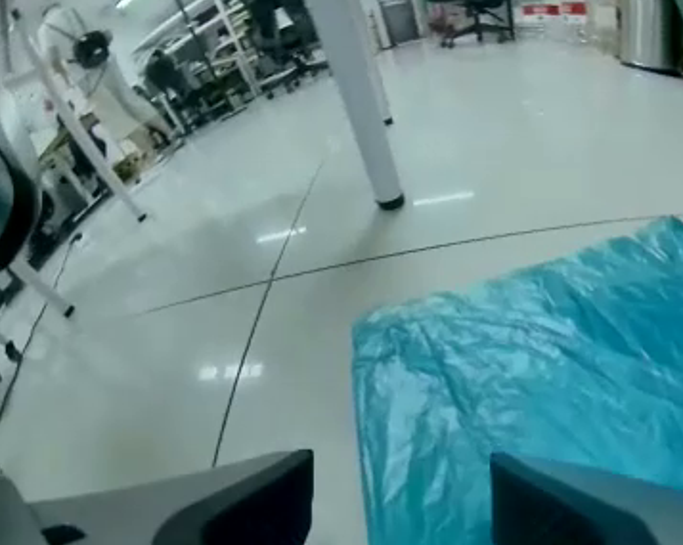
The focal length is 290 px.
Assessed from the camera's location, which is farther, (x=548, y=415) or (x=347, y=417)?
(x=347, y=417)

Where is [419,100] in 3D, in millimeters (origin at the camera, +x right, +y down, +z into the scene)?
(174, -425, 645)

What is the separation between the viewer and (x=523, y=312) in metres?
0.15

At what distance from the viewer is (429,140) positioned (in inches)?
16.24

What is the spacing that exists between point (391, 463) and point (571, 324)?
0.412 ft

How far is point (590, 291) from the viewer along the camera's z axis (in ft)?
0.43

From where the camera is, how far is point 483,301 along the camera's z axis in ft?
0.53

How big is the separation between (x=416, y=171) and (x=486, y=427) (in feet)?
1.02

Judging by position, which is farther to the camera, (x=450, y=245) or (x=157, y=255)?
(x=157, y=255)

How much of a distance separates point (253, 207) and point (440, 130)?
31.7cm

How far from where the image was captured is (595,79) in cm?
52.5

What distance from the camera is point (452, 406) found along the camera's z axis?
0.12 metres

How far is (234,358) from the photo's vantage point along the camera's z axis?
0.23m

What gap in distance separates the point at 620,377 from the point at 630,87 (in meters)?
0.85

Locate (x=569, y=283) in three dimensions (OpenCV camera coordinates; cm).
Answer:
(13.9, 0.3, 14.3)

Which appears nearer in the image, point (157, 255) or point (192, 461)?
point (192, 461)

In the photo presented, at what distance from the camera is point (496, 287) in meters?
0.17

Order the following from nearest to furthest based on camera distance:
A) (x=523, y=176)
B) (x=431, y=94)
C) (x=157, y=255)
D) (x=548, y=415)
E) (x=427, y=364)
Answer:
(x=548, y=415) → (x=427, y=364) → (x=523, y=176) → (x=157, y=255) → (x=431, y=94)

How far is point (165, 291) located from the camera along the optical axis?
1.200 feet

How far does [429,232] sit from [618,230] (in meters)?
0.16

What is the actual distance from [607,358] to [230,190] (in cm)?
62.4

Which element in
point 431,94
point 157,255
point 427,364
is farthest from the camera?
point 431,94

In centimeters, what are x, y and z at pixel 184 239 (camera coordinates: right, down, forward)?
(-26.2, -5.8, 47.2)
